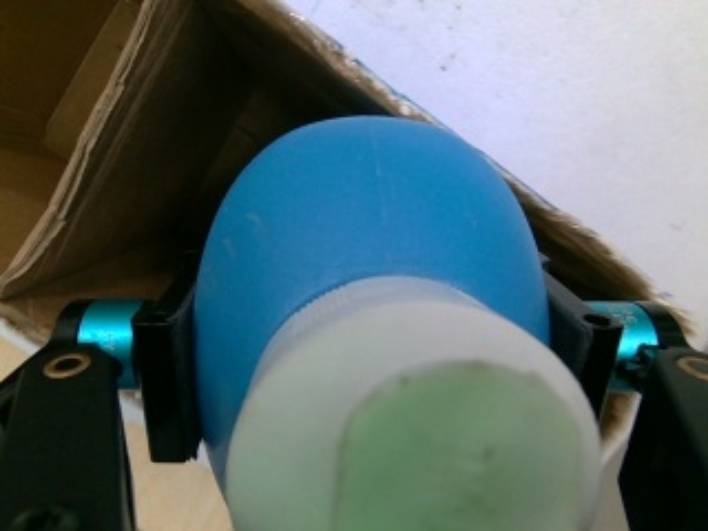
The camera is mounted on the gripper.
Q: I'd like to know the distance between the point at (399, 29) and the blue bottle at (363, 266). Measure in millimetres. A rough figure will do. Answer in JSON.
A: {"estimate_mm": 227}
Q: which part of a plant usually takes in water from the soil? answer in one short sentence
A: the roots usually take in water from the soil.
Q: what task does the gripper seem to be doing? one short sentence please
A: it seems to be putting a bottle into a cardboard box or taking it out.
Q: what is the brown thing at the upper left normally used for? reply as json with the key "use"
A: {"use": "storing or shipping things"}
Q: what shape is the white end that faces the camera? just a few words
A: round, like a disc
Q: What depth would a depth sensor at the camera report for the blue bottle at (363, 266) in millimetres? A rough figure will do. Answer in JSON.
A: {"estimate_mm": 75}
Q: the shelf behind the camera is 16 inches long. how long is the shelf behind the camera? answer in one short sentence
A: the shelf behind the camera is 16 inches long.
